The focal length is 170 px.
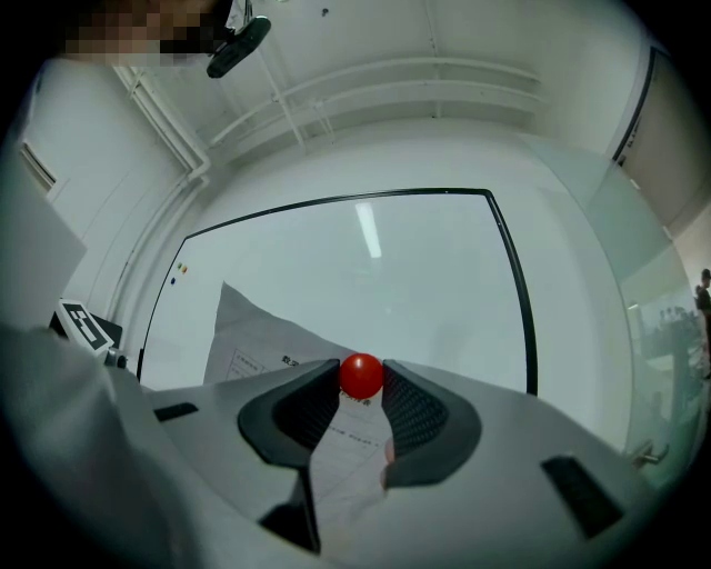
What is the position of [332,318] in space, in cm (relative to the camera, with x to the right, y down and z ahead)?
(-3.8, 5.7, 25.1)

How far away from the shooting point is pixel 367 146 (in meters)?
1.134

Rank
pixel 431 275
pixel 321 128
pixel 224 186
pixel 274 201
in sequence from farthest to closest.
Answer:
pixel 224 186 > pixel 321 128 > pixel 274 201 > pixel 431 275

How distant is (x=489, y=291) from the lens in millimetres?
210

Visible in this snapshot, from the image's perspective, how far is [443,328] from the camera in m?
0.207

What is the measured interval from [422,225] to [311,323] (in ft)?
0.846

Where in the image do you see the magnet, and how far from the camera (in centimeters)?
(361, 376), 10.4 centimeters

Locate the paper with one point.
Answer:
(261, 345)

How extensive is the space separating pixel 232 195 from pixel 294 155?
0.784 m

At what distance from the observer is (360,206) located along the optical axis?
345 millimetres

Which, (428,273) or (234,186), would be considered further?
(234,186)

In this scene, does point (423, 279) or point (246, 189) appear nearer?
point (423, 279)

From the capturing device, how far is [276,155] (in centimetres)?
165.6

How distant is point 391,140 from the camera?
1.101 m

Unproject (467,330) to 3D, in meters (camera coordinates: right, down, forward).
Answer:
(0.147, 0.067, 0.198)

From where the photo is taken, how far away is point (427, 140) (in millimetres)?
1005

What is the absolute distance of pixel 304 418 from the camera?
6.5 centimetres

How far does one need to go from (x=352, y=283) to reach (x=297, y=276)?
11.2 cm

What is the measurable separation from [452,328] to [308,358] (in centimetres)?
20.9
